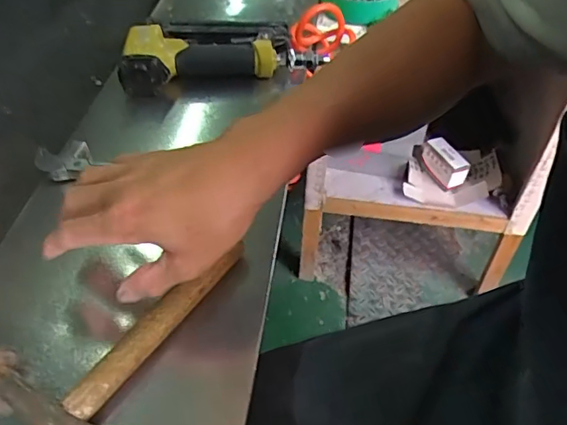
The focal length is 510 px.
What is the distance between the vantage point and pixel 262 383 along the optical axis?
0.420 m

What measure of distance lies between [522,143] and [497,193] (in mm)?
140

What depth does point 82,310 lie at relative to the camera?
1.275ft

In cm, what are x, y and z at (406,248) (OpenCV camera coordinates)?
(32.1, 9.4, 133.0)

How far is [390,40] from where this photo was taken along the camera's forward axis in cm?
37.5

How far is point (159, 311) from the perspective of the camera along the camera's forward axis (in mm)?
357

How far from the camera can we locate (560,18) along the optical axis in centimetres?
28.4

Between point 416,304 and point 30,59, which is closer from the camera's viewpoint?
point 30,59

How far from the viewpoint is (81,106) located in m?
0.651

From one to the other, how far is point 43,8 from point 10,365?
61.5 centimetres

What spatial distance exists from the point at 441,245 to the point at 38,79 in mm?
1016

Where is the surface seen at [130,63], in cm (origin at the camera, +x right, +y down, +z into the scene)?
(-16.1, -15.7, 53.6)

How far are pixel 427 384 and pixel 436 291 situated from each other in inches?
36.74

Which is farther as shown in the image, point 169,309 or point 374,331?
point 374,331

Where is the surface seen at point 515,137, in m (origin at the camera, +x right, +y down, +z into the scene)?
(0.525, -0.170, 1.154)

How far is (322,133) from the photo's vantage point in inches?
12.94

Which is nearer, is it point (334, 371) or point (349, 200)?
point (334, 371)

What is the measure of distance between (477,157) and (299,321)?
54.8 cm

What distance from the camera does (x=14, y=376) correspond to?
0.323 meters

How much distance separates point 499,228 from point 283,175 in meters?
0.854

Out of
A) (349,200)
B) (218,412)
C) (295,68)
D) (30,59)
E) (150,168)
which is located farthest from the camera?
(349,200)

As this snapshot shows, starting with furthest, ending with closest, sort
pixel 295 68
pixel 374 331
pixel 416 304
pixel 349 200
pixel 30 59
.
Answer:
pixel 416 304, pixel 349 200, pixel 30 59, pixel 295 68, pixel 374 331

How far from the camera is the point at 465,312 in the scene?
425 millimetres
